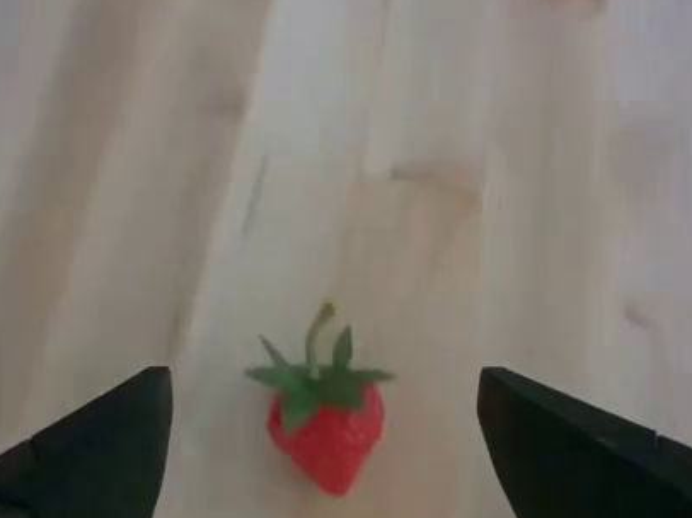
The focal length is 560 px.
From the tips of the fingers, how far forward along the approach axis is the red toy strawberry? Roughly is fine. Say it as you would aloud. Three centimetres.
